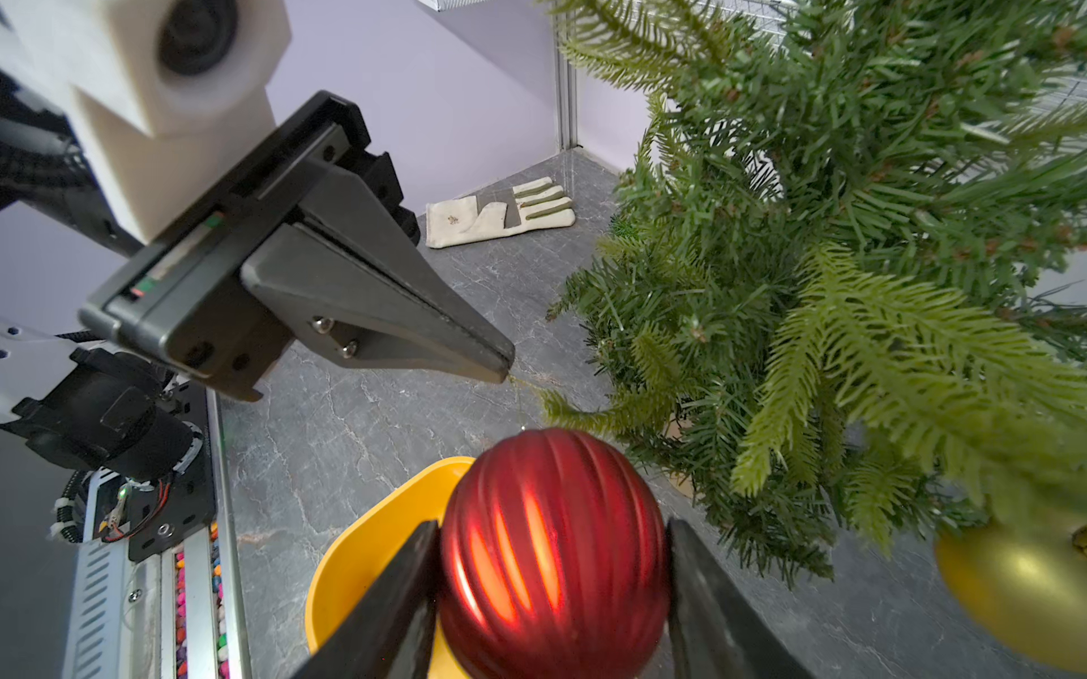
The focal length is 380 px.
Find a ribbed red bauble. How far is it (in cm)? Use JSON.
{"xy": [552, 604], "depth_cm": 7.0}
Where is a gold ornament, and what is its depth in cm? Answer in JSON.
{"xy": [991, 585], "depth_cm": 14.5}
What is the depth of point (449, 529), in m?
0.081
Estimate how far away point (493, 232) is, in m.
0.642
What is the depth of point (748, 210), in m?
0.156
